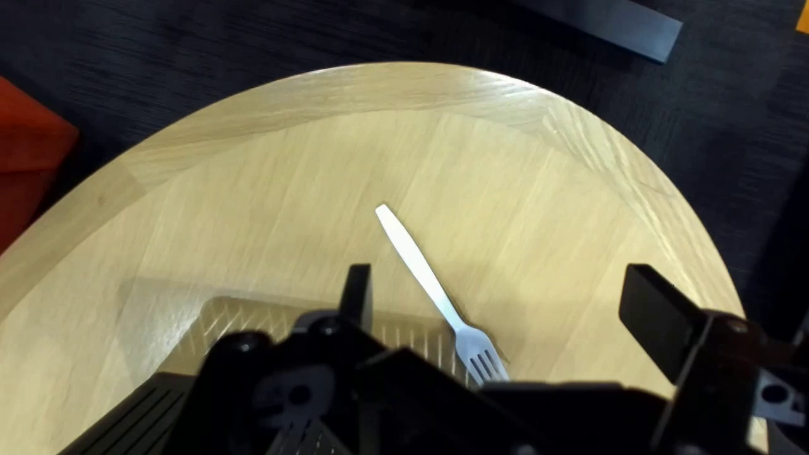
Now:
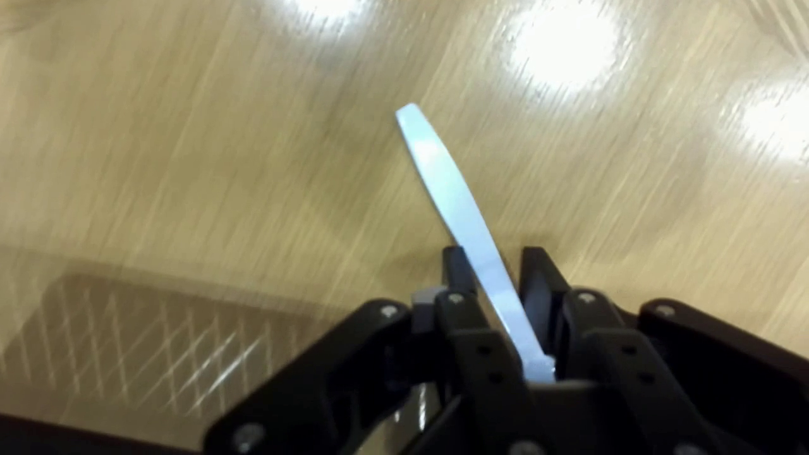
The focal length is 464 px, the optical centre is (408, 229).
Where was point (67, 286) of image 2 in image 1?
[215, 303]
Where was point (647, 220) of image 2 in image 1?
[524, 256]
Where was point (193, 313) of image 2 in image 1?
[285, 314]
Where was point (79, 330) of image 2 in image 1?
[221, 326]
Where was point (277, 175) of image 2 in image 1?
[329, 240]
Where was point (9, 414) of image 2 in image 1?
[183, 373]
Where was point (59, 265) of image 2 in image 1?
[210, 292]
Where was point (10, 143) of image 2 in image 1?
[183, 229]
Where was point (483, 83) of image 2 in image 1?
[435, 190]
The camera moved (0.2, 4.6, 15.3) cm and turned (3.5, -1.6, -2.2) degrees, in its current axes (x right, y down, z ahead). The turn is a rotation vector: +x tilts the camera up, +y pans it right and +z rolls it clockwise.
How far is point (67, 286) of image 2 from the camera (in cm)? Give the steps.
In image 1: (215, 303)
Lens distortion: small
Without the rotation = (215, 303) rotated by (-3.5, 1.6, 2.2) degrees = (225, 324)
Parallax in x = 225 - 67 = 158 px
Pixels from centre = 225 - 408 = -183 px
Depth = (focal length * move right - pixels from centre * move ahead) / parallax = (464 * 0.2 - (-183) * 15.3) / 158 = (92.8 - (-2799.9)) / 158 = 2892.7 / 158 = 18.3 cm
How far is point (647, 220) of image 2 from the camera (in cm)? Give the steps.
In image 1: (524, 256)
Lens distortion: small
Without the rotation = (524, 256) rotated by (-3.5, 1.6, 2.2) degrees = (537, 290)
Parallax in x = 537 - 647 = -110 px
Pixels from centre = 537 - 408 = 129 px
Depth = (focal length * move right - pixels from centre * move ahead) / parallax = (464 * 0.2 - 129 * 15.3) / (-110) = (92.8 - 1973.7) / (-110) = -1880.9 / (-110) = 17.1 cm
